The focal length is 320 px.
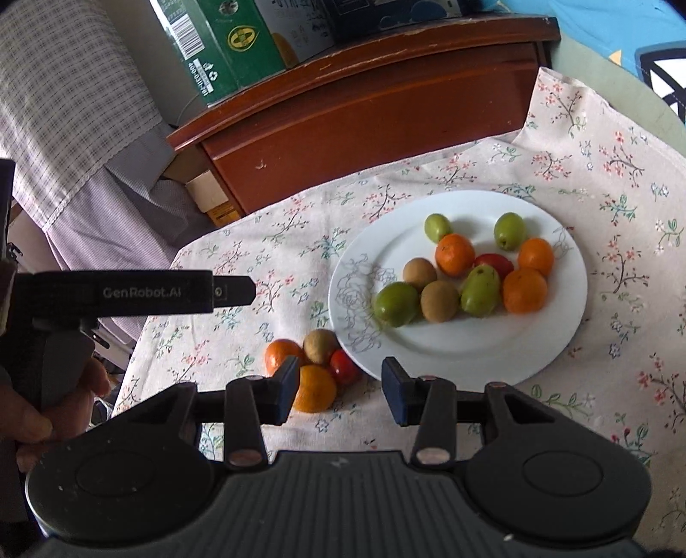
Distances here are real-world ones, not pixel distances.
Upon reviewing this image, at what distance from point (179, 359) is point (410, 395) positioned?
0.952ft

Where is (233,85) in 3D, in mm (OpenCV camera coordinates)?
(-119, -229, 295)

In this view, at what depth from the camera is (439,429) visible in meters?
0.067

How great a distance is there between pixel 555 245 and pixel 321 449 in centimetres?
23.2

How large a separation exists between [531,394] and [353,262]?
18.3cm

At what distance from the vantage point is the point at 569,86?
21.0cm

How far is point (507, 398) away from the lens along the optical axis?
2.99 inches

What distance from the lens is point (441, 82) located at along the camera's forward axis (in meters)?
0.291

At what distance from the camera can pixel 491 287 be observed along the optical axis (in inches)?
7.66

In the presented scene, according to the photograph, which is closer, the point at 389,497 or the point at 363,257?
the point at 389,497

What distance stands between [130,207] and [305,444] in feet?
1.743

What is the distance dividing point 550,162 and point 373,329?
11.15 inches

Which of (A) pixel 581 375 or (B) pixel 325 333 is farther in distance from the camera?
(B) pixel 325 333

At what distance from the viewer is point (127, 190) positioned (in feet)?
1.572

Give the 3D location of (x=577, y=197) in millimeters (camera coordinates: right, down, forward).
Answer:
(231, -88, 236)

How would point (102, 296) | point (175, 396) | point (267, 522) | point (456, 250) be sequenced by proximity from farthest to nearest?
point (456, 250) → point (102, 296) → point (175, 396) → point (267, 522)

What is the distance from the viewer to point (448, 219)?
28.3cm

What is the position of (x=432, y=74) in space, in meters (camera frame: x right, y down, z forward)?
(0.104, -0.236, 0.285)

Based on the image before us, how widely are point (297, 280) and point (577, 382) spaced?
0.843ft

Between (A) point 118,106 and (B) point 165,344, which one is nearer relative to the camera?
(B) point 165,344

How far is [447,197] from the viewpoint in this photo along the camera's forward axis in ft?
0.964

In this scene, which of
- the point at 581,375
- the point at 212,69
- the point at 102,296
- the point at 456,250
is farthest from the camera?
the point at 212,69

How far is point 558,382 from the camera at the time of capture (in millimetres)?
158
